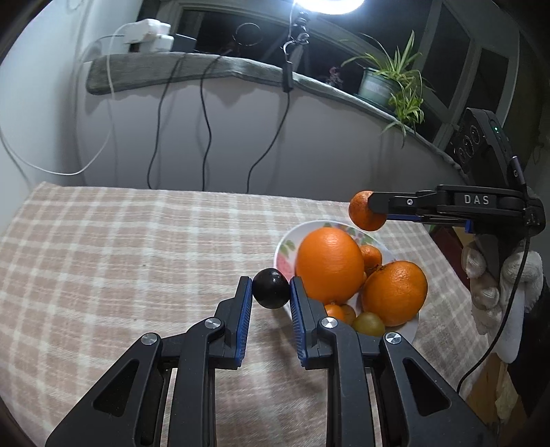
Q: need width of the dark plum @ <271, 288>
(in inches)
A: Approx. 0.8 in.
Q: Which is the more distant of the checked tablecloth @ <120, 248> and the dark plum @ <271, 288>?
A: The checked tablecloth.
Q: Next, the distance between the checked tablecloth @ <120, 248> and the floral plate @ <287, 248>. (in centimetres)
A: Approx. 17.7 cm.
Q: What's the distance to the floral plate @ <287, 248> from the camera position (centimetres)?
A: Approx. 21.2 cm.
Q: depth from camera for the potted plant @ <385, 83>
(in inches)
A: Approx. 16.3 in.
